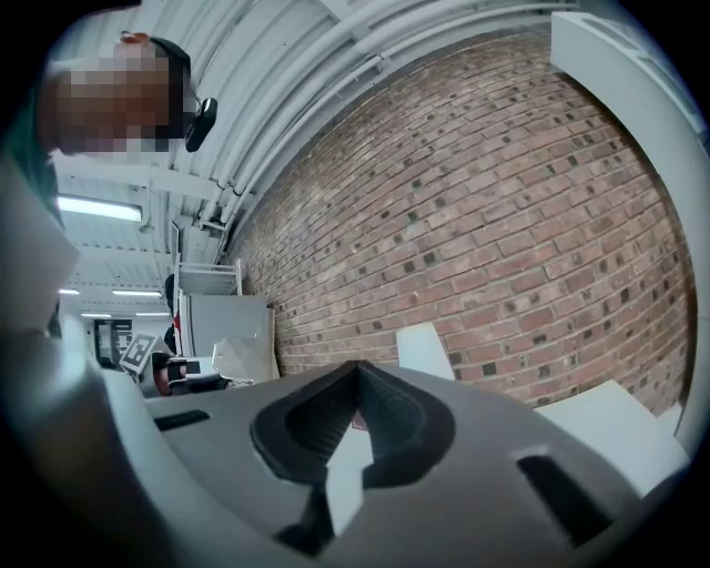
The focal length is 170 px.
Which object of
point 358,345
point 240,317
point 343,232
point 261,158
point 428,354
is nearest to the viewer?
point 428,354

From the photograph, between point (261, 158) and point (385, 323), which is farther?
point (261, 158)

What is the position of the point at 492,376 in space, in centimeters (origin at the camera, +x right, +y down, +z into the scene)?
(43.1, 31.2, 40.6)

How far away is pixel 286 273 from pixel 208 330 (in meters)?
0.592

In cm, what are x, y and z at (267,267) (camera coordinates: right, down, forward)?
(-72.0, -9.1, 125.3)

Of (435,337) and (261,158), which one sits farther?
(261,158)

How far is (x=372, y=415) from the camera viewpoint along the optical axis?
0.085m

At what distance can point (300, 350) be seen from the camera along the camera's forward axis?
959mm

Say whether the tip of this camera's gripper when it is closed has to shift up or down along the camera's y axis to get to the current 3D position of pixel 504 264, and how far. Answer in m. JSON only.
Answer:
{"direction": "up", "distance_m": 0.098}

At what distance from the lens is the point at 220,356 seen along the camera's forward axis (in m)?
0.156

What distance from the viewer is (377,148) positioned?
0.694 meters

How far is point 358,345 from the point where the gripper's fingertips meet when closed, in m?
0.650

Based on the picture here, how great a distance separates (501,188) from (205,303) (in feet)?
4.805

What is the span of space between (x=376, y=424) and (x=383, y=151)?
0.919 metres

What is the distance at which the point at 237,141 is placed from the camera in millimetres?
842

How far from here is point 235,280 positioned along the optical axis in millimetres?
1561

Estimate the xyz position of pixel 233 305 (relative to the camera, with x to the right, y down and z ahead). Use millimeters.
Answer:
(-777, 166, 906)

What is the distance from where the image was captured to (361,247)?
28.61 inches

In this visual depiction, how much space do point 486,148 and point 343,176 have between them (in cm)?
67.3

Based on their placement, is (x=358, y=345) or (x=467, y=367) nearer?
(x=467, y=367)

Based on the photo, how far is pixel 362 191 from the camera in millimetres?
737

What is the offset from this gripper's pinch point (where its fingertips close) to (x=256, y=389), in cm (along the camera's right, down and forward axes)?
(-4.0, -0.1, -4.3)

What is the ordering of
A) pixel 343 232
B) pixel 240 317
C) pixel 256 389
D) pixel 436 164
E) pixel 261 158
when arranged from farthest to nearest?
pixel 261 158, pixel 240 317, pixel 343 232, pixel 436 164, pixel 256 389

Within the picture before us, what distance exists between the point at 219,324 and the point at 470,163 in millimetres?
1427

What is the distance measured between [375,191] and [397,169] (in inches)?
5.38

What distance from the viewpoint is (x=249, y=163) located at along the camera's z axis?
1041 mm

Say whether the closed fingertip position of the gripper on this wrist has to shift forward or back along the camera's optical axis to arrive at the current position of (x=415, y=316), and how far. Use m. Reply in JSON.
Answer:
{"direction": "forward", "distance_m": 0.470}
